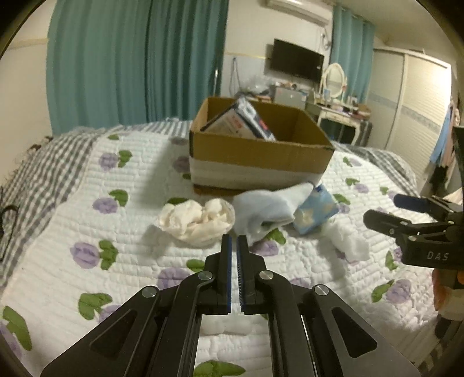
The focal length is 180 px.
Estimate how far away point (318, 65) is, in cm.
164.3
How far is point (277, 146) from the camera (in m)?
0.223
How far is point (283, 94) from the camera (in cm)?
161.0
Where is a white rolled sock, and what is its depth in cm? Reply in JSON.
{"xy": [348, 241], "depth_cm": 19.5}
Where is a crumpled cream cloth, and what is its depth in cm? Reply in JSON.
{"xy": [197, 217], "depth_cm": 21.1}
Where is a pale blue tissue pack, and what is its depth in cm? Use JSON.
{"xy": [316, 212], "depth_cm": 23.9}
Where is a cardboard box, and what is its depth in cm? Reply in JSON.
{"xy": [261, 157], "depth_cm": 23.4}
